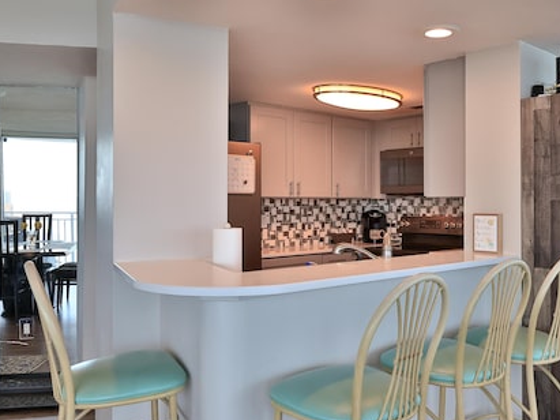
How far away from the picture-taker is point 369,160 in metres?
5.35

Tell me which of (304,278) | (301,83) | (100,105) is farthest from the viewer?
(301,83)

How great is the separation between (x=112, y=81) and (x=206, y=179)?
0.57 m

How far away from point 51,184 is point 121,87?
2.36m

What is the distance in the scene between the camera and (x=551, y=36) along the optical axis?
2485 millimetres

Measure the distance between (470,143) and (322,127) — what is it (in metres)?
2.30

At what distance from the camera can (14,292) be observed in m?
4.62

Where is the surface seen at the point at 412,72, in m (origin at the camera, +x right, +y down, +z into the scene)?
(0.84, -0.87, 3.31)

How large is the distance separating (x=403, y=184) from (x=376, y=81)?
1.60m

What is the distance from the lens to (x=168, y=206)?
240cm

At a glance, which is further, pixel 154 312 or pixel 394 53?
pixel 394 53

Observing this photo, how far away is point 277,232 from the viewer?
5098 millimetres

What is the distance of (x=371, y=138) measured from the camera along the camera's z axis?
536 centimetres

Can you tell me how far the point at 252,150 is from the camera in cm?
368

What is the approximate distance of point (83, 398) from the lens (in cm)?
174

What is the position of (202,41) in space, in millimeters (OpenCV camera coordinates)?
(-349, -767, 2480)

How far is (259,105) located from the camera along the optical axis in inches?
178

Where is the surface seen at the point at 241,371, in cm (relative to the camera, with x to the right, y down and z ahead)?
(-13, 56, 190)

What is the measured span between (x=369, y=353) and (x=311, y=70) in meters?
1.84

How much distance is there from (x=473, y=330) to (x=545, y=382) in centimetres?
48

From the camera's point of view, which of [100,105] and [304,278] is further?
[100,105]

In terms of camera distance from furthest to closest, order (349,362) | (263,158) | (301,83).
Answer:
(263,158) > (301,83) > (349,362)
